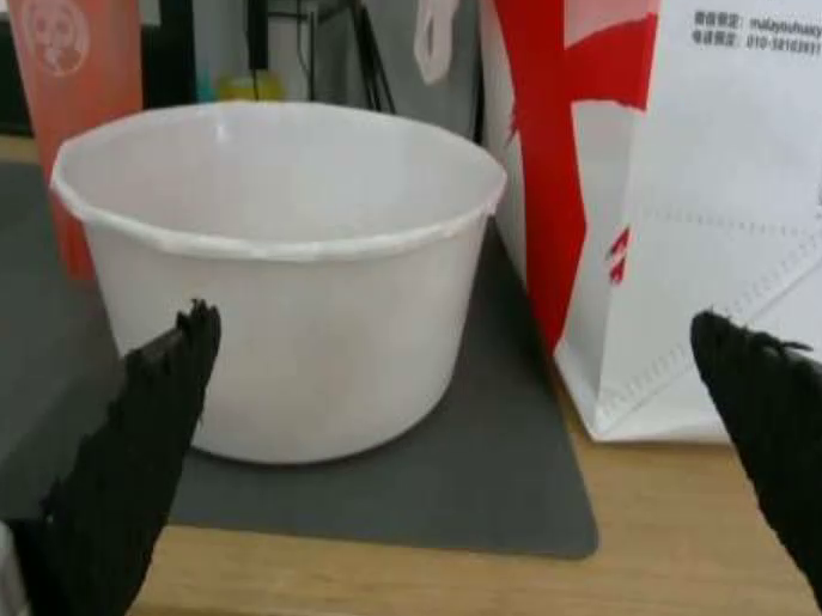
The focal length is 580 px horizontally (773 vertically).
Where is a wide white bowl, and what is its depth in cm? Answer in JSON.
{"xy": [280, 268], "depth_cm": 22.0}
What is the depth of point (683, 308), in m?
0.287
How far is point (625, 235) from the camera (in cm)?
27.6
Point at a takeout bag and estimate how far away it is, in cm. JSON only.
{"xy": [747, 138], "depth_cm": 26.0}
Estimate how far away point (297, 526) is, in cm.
24.4
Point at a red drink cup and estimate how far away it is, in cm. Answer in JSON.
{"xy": [71, 53], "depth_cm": 34.6}
